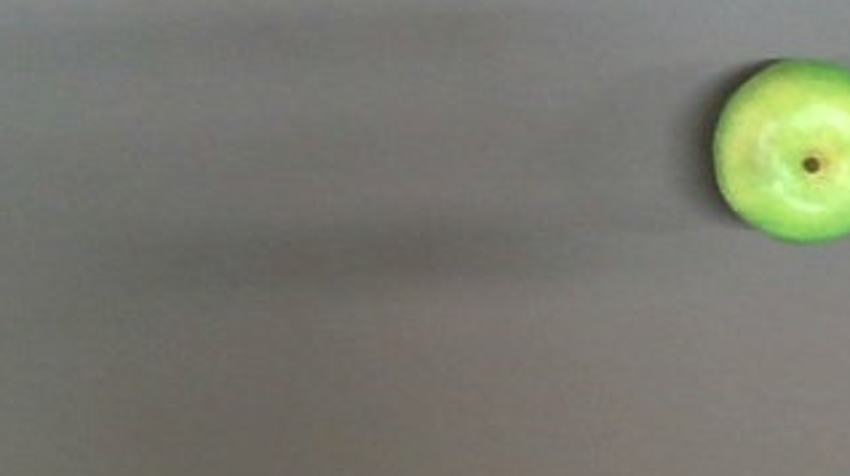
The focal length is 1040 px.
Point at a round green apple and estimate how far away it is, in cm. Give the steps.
Location: (803, 140)
Opposite edges: (807, 60), (807, 242)
Apparent size = 242 - 60 = 182 px
Actual size ≈ 8.1 cm
Distance = focal length · actual size / apparent size = 1040 · 8.1 / 182 = 46.3 cm
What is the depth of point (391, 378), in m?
0.547
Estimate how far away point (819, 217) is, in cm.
45.5
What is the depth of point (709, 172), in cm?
51.3
